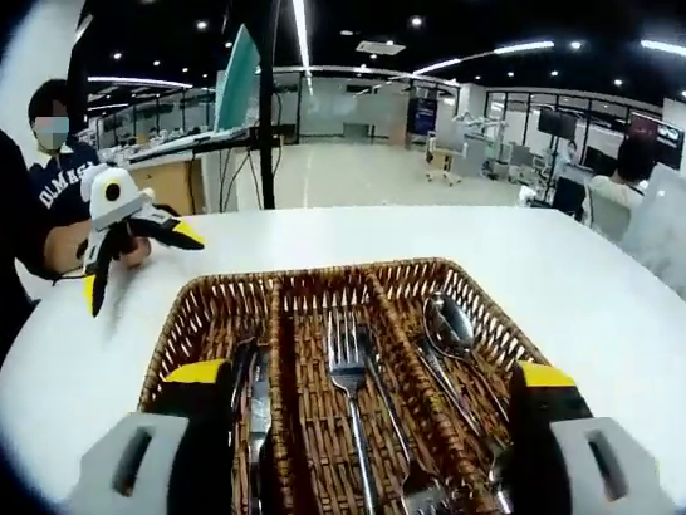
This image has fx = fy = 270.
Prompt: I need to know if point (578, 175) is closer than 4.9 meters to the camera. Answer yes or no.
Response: Yes

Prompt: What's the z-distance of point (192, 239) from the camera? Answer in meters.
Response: The camera is 0.271 meters from point (192, 239).

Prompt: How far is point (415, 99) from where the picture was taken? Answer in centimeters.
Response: The camera is 505.8 centimeters from point (415, 99).

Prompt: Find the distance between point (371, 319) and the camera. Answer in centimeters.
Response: 22.7 centimeters, roughly.

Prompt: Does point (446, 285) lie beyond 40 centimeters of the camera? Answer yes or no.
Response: No

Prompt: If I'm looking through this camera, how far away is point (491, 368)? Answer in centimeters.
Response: About 17.2 centimeters.

